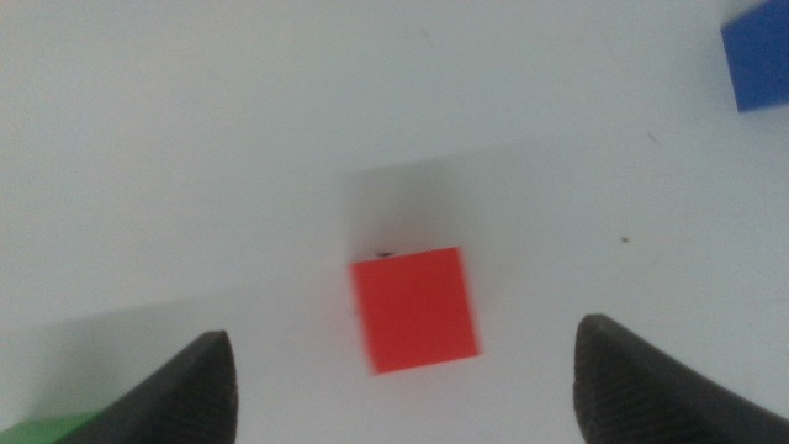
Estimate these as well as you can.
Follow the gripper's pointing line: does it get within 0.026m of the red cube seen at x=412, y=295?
no
